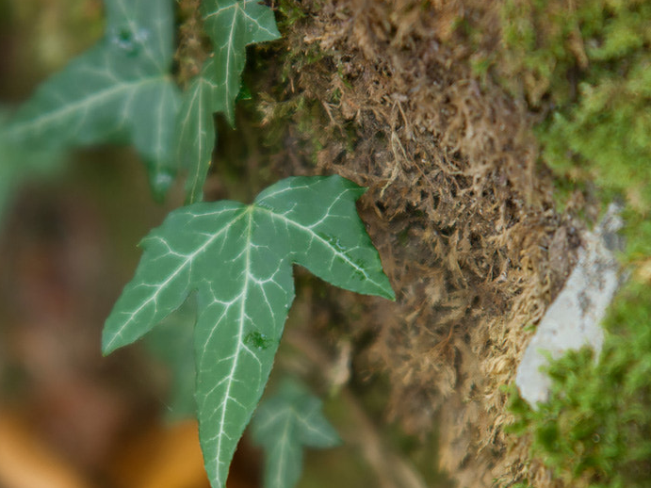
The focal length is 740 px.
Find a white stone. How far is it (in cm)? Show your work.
Pixel: (575, 308)
Edge pixels: (528, 400), (620, 206)
Size in pixels = √((620 − 528)² + (400 − 206)²) = 215 px
Actual size ≈ 3.2 cm
Depth = focal length × actual size / size in pixels = 740 × 3.2 / 215 = 11.0 cm
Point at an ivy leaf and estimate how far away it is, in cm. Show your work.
Pixel: (244, 289)
Edge pixels: (199, 436), (332, 176)
Size in pixels = √((332 − 199)² + (436 − 176)²) = 292 px
Actual size ≈ 4.6 cm
Depth = focal length × actual size / size in pixels = 740 × 4.6 / 292 = 11.7 cm
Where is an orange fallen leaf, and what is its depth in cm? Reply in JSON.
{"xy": [156, 486], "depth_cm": 20.0}
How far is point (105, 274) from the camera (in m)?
0.24
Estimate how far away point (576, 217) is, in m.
0.11
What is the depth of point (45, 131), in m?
0.15
